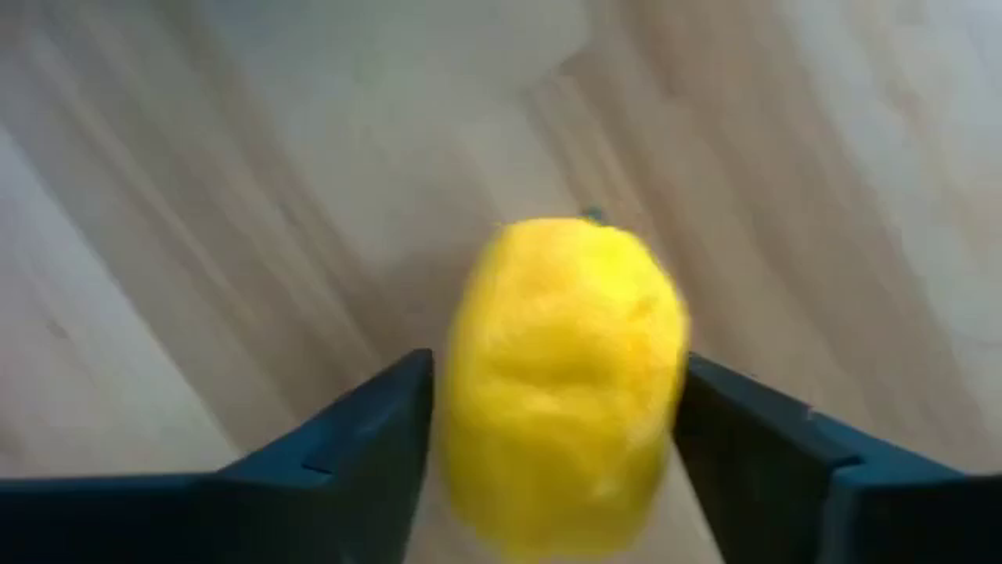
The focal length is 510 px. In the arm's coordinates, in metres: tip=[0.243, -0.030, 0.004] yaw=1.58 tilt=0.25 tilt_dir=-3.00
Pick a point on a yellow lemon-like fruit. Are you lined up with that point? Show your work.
Yellow lemon-like fruit: pixel (564, 409)
Spot straight below the gripper: (560, 370)
Offset right in the image ≈ -0.001 m
Offset up in the image ≈ 0.001 m
Image right, in the arm's axes = (cos(yaw), sin(yaw)) = (cos(1.58), sin(1.58)) = (-0.009, 1.000)
Image up, in the arm's axes = (-sin(yaw), cos(yaw)) = (-1.000, -0.009)
Move = offset right × image right + offset up × image up = -0.001 × (-0.009, 1.000) + 0.001 × (-1.000, -0.009) = (-0.001, -0.001) m
Goal = tip + move = (0.243, -0.030) + (-0.001, -0.001) = (0.242, -0.031) m
Distance to move = √((-0.001)² + (-0.001)²) = 0.001 m
Lined up (within 0.02 m)? 0.001 < 0.02, so yes
